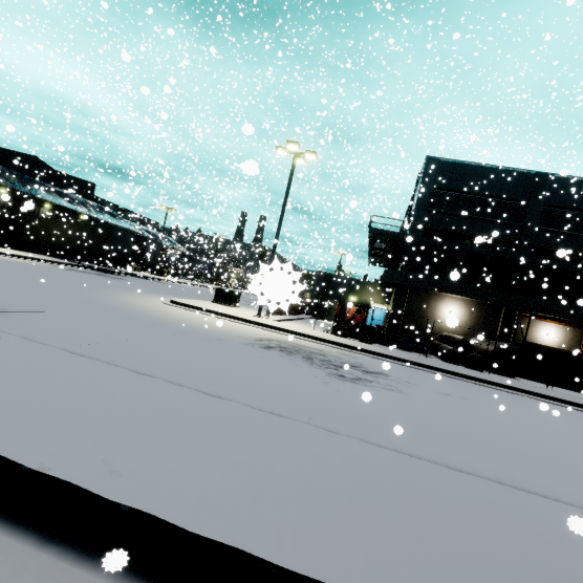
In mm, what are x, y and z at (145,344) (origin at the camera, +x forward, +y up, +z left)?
(8301, -1308, 3533)

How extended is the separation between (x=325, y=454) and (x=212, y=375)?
3691mm

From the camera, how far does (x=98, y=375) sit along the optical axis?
476 cm

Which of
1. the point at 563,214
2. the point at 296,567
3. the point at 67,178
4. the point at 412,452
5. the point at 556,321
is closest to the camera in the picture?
the point at 296,567

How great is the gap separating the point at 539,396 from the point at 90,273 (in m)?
31.2

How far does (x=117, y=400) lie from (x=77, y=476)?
1570 mm

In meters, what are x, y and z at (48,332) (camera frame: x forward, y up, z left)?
(7.44, -0.91, 5.19)

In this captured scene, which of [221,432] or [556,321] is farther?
[556,321]

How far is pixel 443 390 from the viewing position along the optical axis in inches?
431

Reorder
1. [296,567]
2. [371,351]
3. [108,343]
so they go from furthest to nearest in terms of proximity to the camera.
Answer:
1. [371,351]
2. [108,343]
3. [296,567]

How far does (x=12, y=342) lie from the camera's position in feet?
17.9

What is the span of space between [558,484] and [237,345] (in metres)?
8.41

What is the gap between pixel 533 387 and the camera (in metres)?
15.6

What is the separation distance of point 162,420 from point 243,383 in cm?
313

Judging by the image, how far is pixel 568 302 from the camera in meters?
23.6

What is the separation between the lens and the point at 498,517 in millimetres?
3221

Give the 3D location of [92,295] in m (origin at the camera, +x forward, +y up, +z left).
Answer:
(15.16, -0.20, 8.68)

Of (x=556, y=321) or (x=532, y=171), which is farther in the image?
(x=532, y=171)

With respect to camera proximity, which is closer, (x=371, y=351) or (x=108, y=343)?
(x=108, y=343)

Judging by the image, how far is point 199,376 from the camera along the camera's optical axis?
6.65m

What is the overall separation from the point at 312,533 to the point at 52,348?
16.8 feet

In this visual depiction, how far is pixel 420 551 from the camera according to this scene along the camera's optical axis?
8.18ft

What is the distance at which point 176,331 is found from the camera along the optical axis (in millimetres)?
10873
